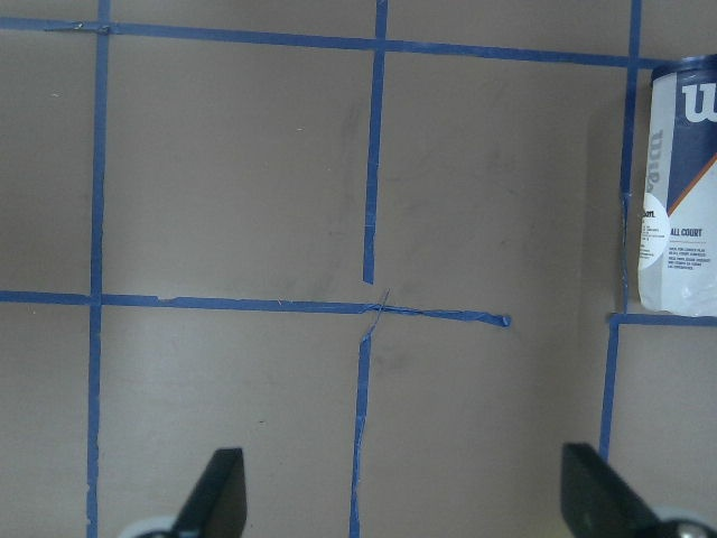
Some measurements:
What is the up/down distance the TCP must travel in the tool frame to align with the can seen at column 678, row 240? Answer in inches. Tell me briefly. Roughly 2.0 inches up.
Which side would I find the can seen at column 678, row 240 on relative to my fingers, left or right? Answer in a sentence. It's right for the can seen at column 678, row 240.
